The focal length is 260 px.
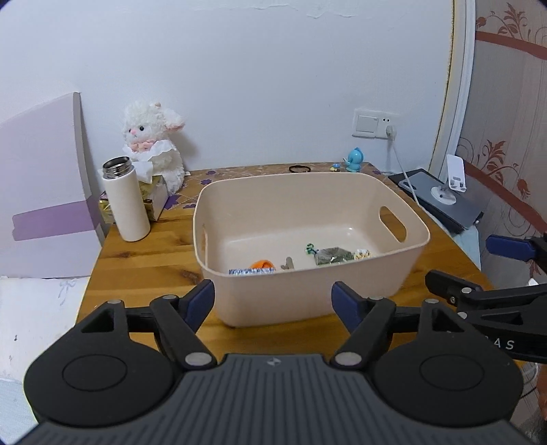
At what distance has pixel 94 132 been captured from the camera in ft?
1.743

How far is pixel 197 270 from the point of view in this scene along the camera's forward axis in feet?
1.258

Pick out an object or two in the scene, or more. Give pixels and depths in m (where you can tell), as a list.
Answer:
- phone stand [444, 195]: 0.692 m
- blue-white packet [251, 271]
- plush lamb [152, 147]: 0.499 m
- beige plastic bin [239, 205]: 0.410 m
- tissue box [156, 192]: 0.485 m
- green packet [333, 255]: 0.391 m

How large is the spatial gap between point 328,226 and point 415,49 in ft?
2.190

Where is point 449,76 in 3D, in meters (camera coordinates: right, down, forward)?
(0.629, -0.529, 0.647)

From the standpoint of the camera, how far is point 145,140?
0.496 metres

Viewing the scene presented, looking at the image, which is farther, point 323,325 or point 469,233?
point 469,233

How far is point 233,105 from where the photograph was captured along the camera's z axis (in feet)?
1.977

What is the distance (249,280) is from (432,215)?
659mm

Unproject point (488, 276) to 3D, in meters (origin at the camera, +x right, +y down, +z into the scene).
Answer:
(0.768, 0.193, 0.665)

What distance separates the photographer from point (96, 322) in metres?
0.074

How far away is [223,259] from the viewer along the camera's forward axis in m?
0.406

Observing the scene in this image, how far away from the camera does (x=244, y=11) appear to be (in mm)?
457

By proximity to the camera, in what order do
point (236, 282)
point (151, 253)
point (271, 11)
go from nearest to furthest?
point (236, 282), point (151, 253), point (271, 11)

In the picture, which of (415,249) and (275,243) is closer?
(415,249)

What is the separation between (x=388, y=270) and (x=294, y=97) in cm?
52.9

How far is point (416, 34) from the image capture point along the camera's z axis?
54.5 centimetres

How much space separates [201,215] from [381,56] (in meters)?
0.681
